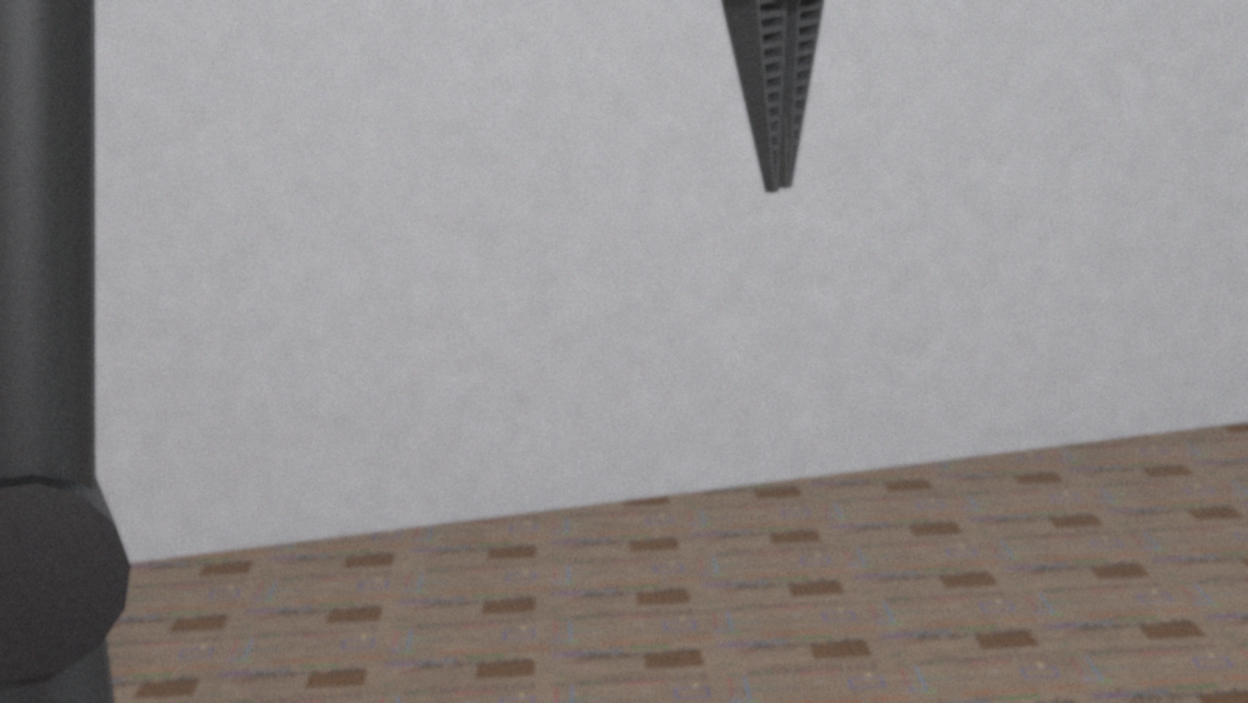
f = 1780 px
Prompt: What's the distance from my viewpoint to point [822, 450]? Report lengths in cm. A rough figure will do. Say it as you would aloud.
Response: three hundred seventy-nine centimetres

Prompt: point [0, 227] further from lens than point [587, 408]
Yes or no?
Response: no

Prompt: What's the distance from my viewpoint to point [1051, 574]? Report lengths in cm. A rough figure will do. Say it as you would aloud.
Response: three hundred nineteen centimetres

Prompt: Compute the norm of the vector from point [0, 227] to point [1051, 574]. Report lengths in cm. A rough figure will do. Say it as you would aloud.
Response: two hundred seventy-five centimetres

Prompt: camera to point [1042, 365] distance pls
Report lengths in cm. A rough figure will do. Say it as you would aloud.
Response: three hundred eighty-eight centimetres

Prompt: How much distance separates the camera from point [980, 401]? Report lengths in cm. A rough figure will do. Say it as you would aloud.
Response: three hundred eighty-six centimetres

